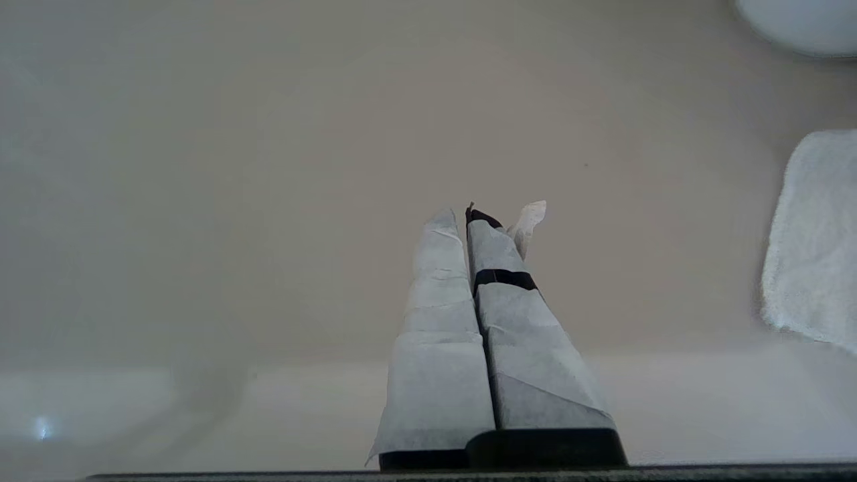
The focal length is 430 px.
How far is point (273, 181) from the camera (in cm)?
27.3
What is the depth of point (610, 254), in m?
0.259
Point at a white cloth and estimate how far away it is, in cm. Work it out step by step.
Location: (813, 242)
Edges: (808, 134), (808, 337)
Apparent size = 337 - 134 = 203 px
Actual size ≈ 12.7 cm
Depth = focal length × actual size / apparent size = 430 × 12.7 / 203 = 26.9 cm
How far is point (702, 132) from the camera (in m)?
0.274
